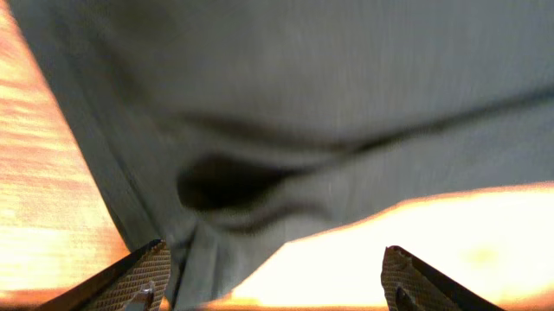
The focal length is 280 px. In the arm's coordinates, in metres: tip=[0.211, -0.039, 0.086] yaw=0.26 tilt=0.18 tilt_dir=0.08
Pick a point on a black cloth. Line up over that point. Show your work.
Black cloth: pixel (272, 116)
Spot straight below the gripper: (250, 138)
Gap right in the picture: about 0.014 m
Gap up in the picture: about 0.014 m
Picture right, in the arm's axes = (cos(yaw), sin(yaw)) = (cos(0.26), sin(0.26)) = (0.966, 0.257)
Picture up, in the arm's axes = (-sin(yaw), cos(yaw)) = (-0.257, 0.966)
Move = gap right * picture right + gap up * picture up = 0.014 * (0.966, 0.257) + 0.014 * (-0.257, 0.966) = (0.010, 0.017) m
Goal = tip + move = (0.211, -0.039) + (0.010, 0.017) = (0.221, -0.022) m
Length of the move = sqrt(0.010^2 + 0.017^2) = 0.01972 m
Lined up before moving (within 0.02 m)? 0.01972 < 0.02, so yes
